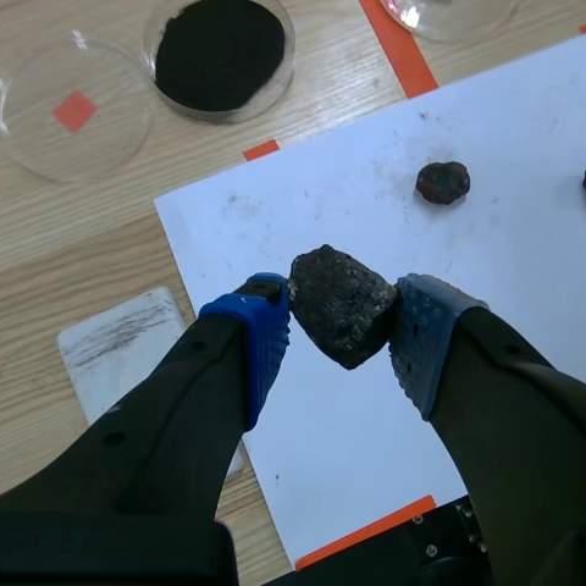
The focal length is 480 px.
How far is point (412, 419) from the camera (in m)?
0.239
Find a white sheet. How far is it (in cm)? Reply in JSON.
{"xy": [515, 281], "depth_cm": 25.4}
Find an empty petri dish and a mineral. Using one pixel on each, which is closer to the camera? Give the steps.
Empty petri dish: at (68, 110), depth ≈ 28.2 cm
Mineral: at (338, 299), depth ≈ 13.8 cm
Comparison: 13.8 < 28.2
Answer: mineral
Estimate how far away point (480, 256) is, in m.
0.256
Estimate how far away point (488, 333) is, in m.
0.107
